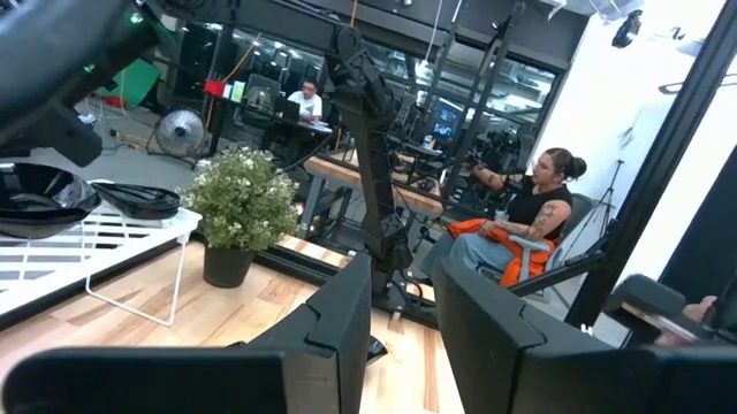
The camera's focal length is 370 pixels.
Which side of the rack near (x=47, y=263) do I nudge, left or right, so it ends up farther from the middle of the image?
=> right
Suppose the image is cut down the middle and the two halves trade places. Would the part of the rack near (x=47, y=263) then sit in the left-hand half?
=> no
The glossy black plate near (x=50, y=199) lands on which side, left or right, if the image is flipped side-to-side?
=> right
